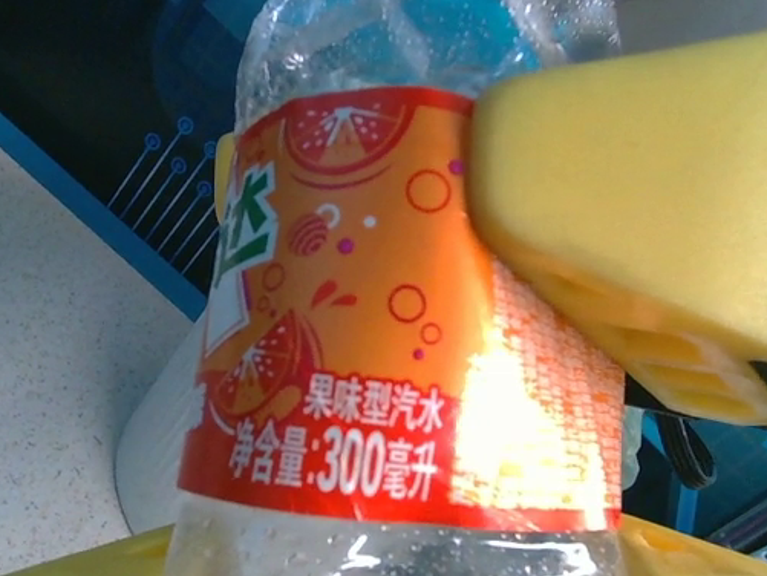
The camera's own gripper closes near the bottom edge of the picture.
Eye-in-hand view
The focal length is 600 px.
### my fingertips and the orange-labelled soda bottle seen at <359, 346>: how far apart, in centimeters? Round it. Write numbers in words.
Five centimetres

